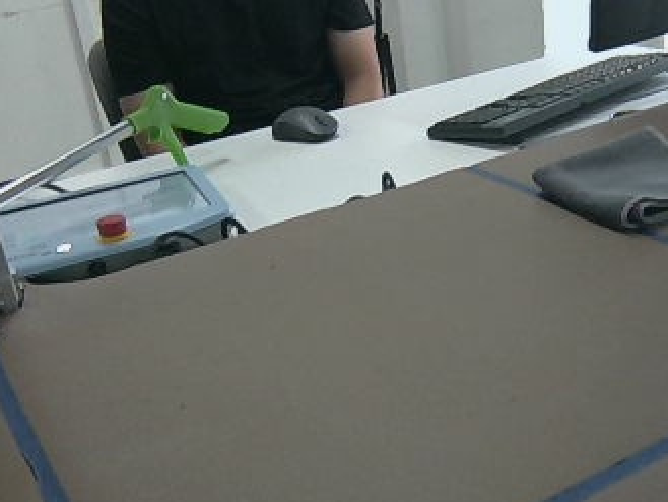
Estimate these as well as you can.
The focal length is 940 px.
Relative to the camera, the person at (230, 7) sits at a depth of 1.721 meters.
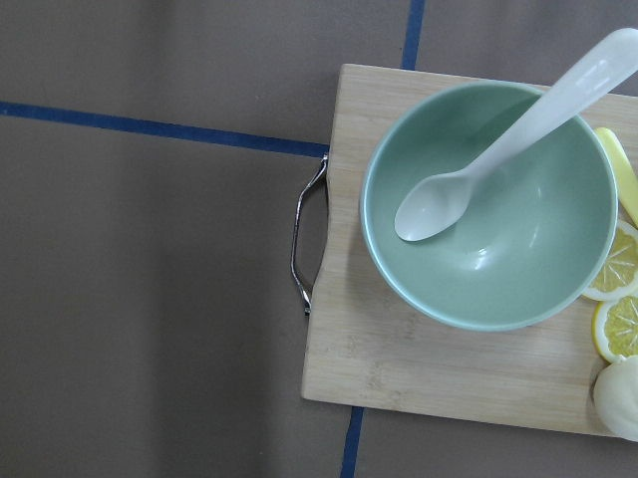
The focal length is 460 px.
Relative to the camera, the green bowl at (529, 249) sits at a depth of 0.285 meters.
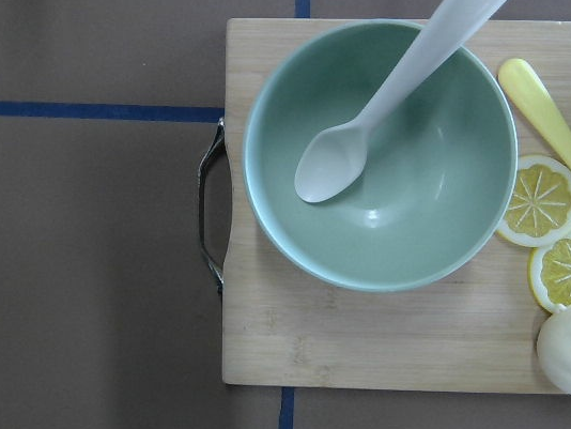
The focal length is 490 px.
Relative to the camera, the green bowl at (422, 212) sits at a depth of 0.285 meters.
